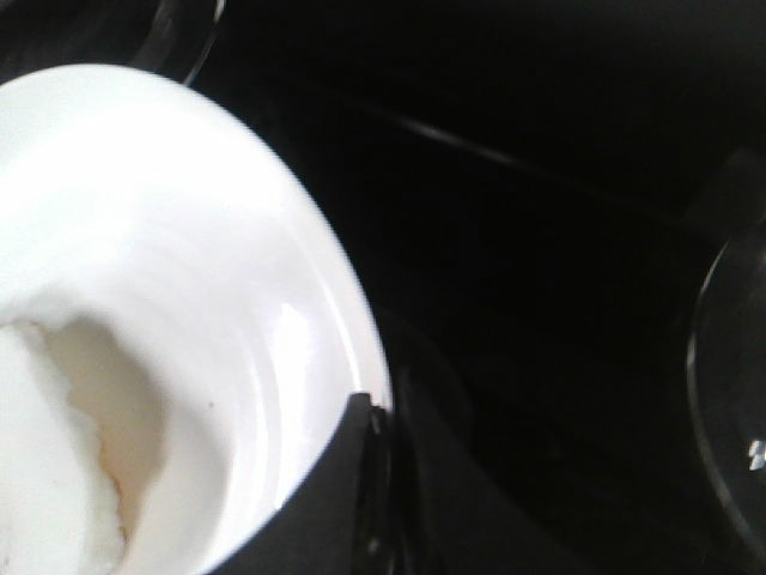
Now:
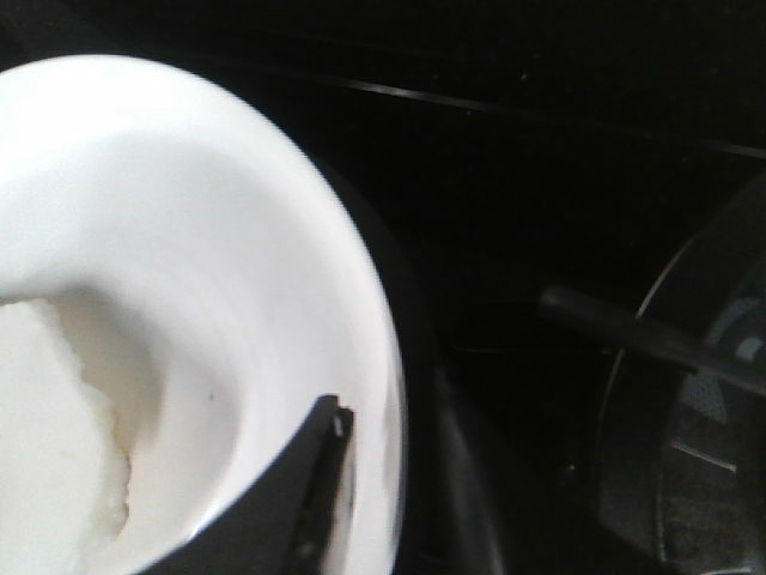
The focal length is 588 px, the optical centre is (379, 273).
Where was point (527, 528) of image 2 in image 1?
on the gripper
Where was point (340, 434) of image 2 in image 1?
on the gripper
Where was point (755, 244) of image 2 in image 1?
out of view
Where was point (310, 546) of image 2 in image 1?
on the gripper
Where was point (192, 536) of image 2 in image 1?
on the gripper
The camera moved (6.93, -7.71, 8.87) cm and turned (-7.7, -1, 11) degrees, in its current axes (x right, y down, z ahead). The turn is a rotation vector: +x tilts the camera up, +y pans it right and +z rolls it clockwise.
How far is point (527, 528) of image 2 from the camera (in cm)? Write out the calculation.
Same point in image 1: it moves with the camera, so can't triangulate
Depth by eye ≈ 6.9 cm
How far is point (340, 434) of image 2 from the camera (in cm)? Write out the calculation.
Same point in image 1: it moves with the camera, so can't triangulate
Depth by eye ≈ 10.6 cm
